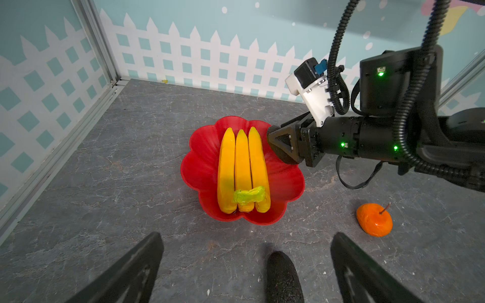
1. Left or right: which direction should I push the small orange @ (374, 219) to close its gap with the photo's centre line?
left
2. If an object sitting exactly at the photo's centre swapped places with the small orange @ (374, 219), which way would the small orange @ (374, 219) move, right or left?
left
